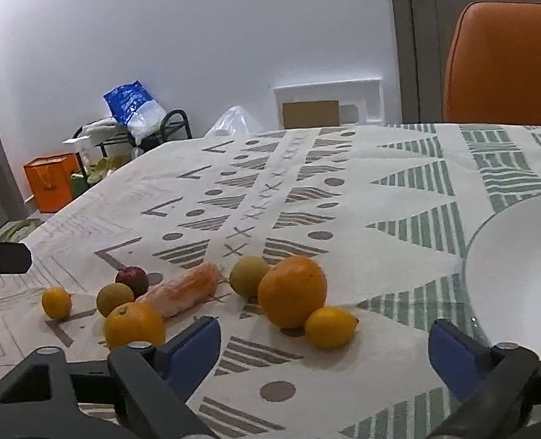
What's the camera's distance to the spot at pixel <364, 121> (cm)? 169.0 cm
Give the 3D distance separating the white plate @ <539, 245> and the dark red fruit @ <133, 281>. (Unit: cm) 27.9 cm
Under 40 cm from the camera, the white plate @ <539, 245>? yes
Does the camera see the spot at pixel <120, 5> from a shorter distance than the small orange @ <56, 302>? no
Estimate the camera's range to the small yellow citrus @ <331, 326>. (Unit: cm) 21.9 cm
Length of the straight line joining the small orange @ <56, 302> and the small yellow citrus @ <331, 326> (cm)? 20.7 cm
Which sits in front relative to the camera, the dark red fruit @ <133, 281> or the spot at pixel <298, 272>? the spot at pixel <298, 272>
